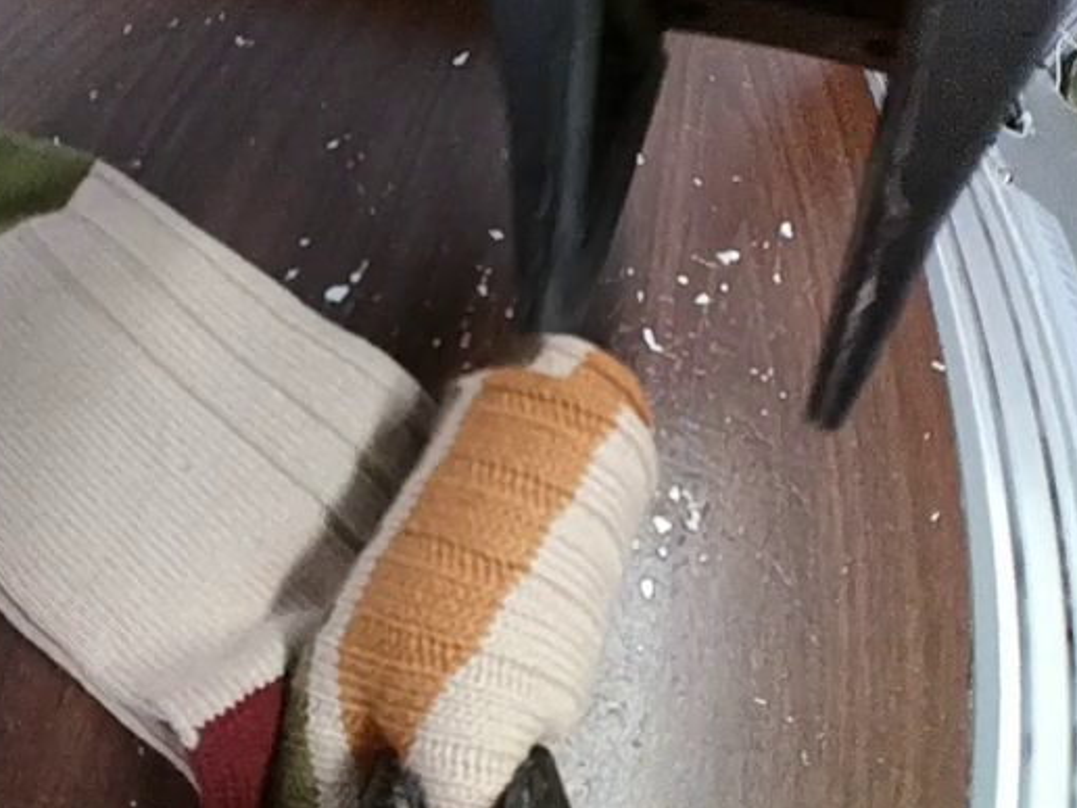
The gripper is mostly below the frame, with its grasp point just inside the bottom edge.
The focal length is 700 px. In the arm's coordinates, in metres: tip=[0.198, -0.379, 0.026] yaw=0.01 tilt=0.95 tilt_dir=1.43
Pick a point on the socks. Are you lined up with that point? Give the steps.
Socks: at (491, 545)
Where the gripper would land, going straight down: (439, 776)
Gap right in the picture ~ -0.002 m
Gap up in the picture ~ 0.029 m
Picture right, in the arm's axes = (cos(yaw), sin(yaw)) = (cos(0.01), sin(0.01)) = (1.000, 0.010)
Picture up, in the arm's axes = (-sin(yaw), cos(yaw)) = (-0.010, 1.000)
Move = gap right * picture right + gap up * picture up = -0.002 * (1.000, 0.010) + 0.029 * (-0.010, 1.000) = (-0.002, 0.029) m
Target = tip + move = (0.198, -0.379) + (-0.002, 0.029) = (0.196, -0.350) m
Length of the move = sqrt((-0.002)**2 + 0.029**2) = 0.029 m
Lined up (within 0.02 m)? 0.029 >= 0.02, so no
